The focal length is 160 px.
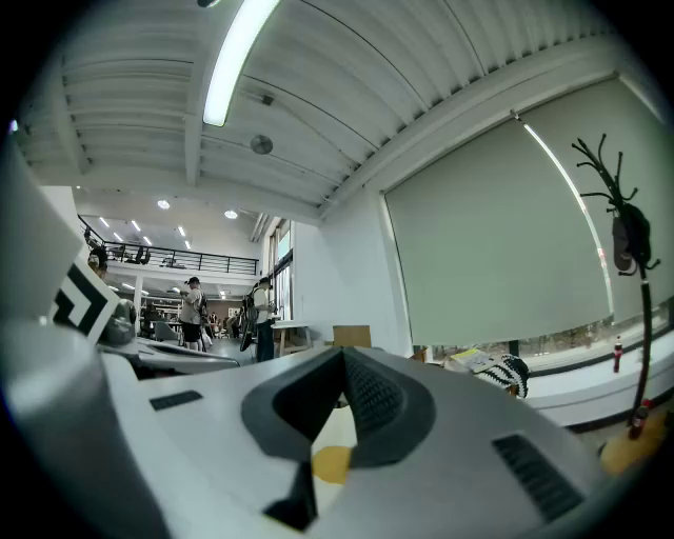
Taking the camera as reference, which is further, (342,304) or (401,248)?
(342,304)

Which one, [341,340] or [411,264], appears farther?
[341,340]

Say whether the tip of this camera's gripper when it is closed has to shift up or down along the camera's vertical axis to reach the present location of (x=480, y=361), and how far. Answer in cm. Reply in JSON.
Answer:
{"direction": "down", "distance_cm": 43.8}

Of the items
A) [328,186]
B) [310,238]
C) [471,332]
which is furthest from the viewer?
[310,238]

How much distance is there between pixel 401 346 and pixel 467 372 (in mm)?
748

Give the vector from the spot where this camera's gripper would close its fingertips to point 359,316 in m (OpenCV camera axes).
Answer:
(0.188, 0.466, 1.634)

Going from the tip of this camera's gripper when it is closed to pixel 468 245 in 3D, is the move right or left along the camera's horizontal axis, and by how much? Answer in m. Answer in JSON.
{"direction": "right", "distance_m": 1.035}

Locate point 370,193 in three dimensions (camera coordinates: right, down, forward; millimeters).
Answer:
(316, -919, 1761)

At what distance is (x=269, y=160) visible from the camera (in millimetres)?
1511

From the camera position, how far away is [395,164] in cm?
153.5

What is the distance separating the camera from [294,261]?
3426mm

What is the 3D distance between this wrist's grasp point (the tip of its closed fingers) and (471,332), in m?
1.445

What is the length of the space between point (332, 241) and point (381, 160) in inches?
49.31

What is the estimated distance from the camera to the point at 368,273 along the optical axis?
1703mm

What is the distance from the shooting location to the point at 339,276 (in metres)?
2.088

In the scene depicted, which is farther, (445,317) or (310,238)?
(310,238)

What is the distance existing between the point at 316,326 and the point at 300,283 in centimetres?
98.6

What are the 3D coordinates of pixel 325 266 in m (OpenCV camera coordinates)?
(-0.266, -0.053, 2.376)

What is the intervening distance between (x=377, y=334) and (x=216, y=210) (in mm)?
7846

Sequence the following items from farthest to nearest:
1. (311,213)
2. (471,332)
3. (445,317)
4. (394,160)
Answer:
(311,213) > (394,160) > (445,317) > (471,332)

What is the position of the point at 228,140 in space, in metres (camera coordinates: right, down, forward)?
(-1.179, -1.327, 1.129)

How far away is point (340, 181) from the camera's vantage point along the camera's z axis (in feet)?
6.692

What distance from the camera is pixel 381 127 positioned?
1.288 metres

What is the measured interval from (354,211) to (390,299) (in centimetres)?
121.0

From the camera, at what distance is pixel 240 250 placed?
20.371 ft

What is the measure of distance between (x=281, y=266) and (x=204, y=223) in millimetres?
4272

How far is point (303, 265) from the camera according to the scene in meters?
3.012
